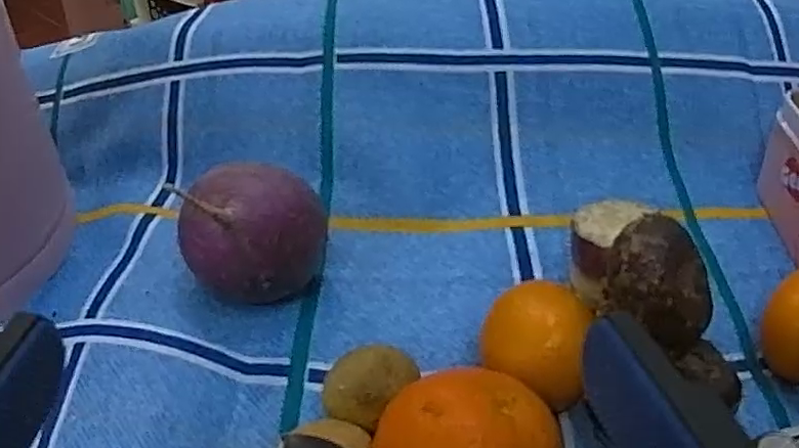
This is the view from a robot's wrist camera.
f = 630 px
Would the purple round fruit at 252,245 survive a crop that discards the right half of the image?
Yes.
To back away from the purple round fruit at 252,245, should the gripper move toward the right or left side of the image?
Right.
